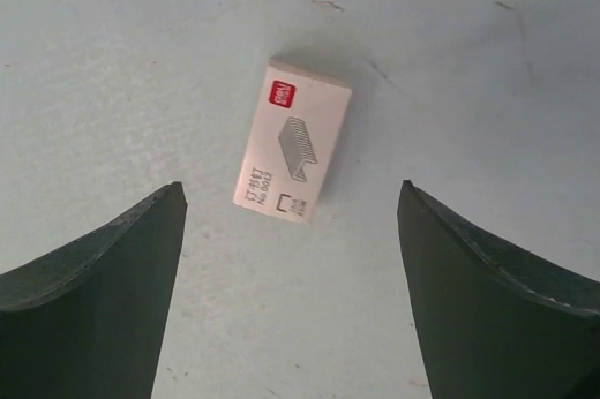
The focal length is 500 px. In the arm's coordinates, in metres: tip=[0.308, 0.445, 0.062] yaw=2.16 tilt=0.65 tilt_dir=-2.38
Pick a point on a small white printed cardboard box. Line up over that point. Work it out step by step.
Small white printed cardboard box: at (302, 103)
Spot straight below the gripper: (300, 165)
Gap right in the image ≈ 0.001 m
Gap up in the image ≈ 0.022 m
Image right, in the arm's axes = (cos(yaw), sin(yaw)) = (cos(2.16), sin(2.16)) = (-0.556, 0.831)
Image up, in the arm's axes = (-sin(yaw), cos(yaw)) = (-0.831, -0.556)
Move = gap right × image right + gap up × image up = 0.001 × (-0.556, 0.831) + 0.022 × (-0.831, -0.556) = (-0.019, -0.011) m
Goal = tip + move = (0.308, 0.445) + (-0.019, -0.011) = (0.289, 0.434) m
Distance to move = √((-0.019)² + (-0.011)²) = 0.022 m
Lined up before the move (within 0.02 m)? 0.022 ≥ 0.02, so no
